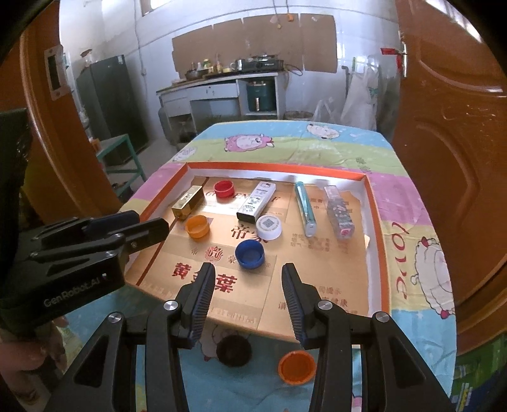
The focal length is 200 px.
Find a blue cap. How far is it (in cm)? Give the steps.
Pixel: (249, 252)
Edge pixels: (237, 260), (263, 247)
Apparent span = √((263 - 237)² + (260 - 247)²) = 29 px
Actual span ≈ 3.0 cm
Distance = focal length · actual span / apparent span = 200 · 3.0 / 29 = 20.7 cm
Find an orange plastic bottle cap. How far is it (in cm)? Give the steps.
Pixel: (196, 226)
Edge pixels: (186, 230), (208, 222)
Apparent span = √((208 - 186)² + (230 - 222)²) = 23 px
Actual span ≈ 3.0 cm
Distance = focal length · actual span / apparent span = 200 · 3.0 / 23 = 26.1 cm
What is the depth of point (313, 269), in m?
0.191
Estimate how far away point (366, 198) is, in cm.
23.4
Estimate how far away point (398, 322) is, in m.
0.131
